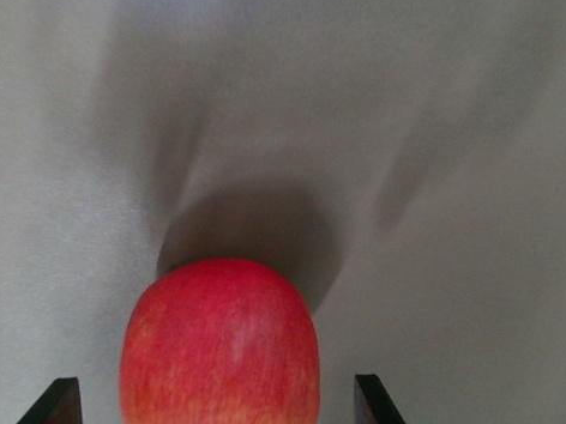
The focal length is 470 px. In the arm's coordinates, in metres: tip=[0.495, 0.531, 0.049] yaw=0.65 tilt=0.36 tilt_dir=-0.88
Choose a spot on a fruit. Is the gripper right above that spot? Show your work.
Fruit: pixel (220, 365)
Where the gripper would land: (217, 383)
Error right in the picture ≈ 0.002 m
Error up in the picture ≈ 0.022 m
Picture right, in the arm's axes = (cos(yaw), sin(yaw)) = (cos(0.65), sin(0.65)) = (0.796, 0.605)
Picture up, in the arm's axes = (-sin(yaw), cos(yaw)) = (-0.605, 0.796)
Move = error right × picture right + error up × picture up = 0.002 × (0.796, 0.605) + 0.022 × (-0.605, 0.796) = (-0.012, 0.019) m
Target = tip + move = (0.495, 0.531) + (-0.012, 0.019) = (0.483, 0.550) m
Distance to move = √((-0.012)² + 0.019²) = 0.022 m
Lined up (within 0.02 m)? 0.022 ≥ 0.02, so no
